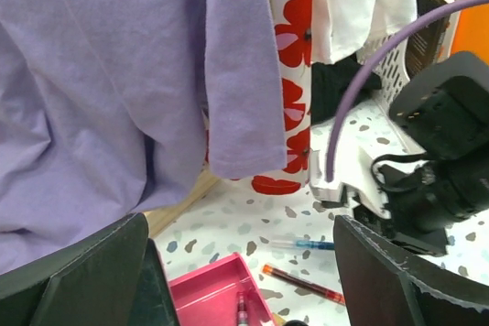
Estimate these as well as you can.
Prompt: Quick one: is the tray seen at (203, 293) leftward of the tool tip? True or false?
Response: true

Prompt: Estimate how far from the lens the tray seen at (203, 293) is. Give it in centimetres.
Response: 31.9

